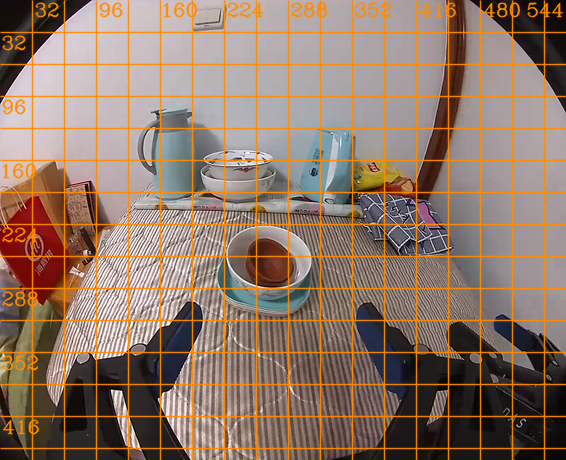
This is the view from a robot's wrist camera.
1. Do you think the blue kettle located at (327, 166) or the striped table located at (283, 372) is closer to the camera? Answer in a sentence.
That's the striped table.
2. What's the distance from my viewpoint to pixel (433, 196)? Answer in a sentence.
Its depth is about 26.2 inches.
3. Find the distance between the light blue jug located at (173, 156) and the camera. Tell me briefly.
About 18.0 inches.
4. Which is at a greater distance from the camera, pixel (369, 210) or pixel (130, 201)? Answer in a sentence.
My answer is pixel (130, 201).
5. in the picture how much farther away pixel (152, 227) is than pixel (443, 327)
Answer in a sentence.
That's about 5.0 inches.
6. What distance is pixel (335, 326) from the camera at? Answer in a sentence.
Its depth is about 12.2 inches.
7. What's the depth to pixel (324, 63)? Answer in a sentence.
Its depth is about 17.5 inches.
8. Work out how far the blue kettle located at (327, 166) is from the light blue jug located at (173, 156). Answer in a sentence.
They're about 15.1 inches apart.
